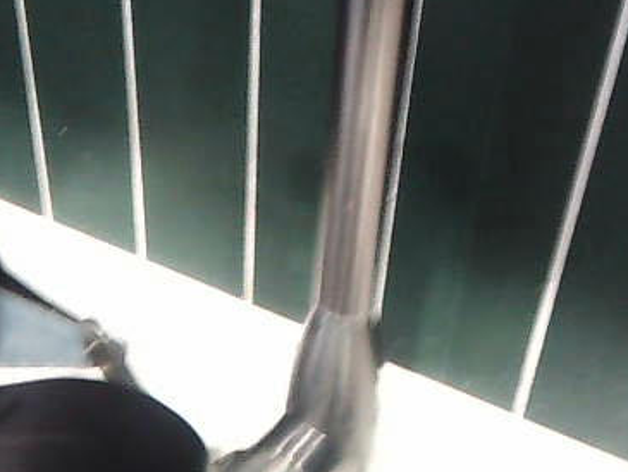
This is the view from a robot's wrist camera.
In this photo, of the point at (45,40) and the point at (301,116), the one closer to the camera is the point at (301,116).
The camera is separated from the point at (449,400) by 39.1 cm.
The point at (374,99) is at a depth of 24.6 cm.
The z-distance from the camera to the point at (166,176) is 43.1 cm.
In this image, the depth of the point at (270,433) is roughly 31.5 cm.
